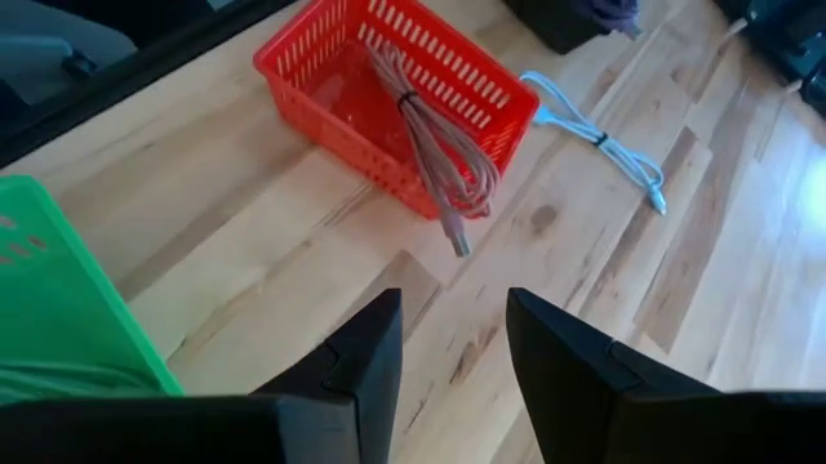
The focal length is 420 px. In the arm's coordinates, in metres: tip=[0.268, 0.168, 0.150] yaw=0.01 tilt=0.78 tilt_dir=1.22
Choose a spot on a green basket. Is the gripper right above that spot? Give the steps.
Green basket: at (70, 326)
Spot straight below the gripper: (350, 353)
Error right in the image ≈ -0.138 m
Error up in the image ≈ 0.007 m
Image right, in the arm's axes = (cos(yaw), sin(yaw)) = (cos(0.01), sin(0.01)) = (1.000, 0.010)
Image up, in the arm's axes = (-sin(yaw), cos(yaw)) = (-0.010, 1.000)
Move = error right · image right + error up · image up = -0.138 · (1.000, 0.010) + 0.007 · (-0.010, 1.000) = (-0.138, 0.006) m
Target = tip + move = (0.268, 0.168) + (-0.138, 0.006) = (0.130, 0.174) m
Distance to move = √((-0.138)² + 0.006²) = 0.138 m
Lined up (within 0.02 m)? 0.138 ≥ 0.02, so no
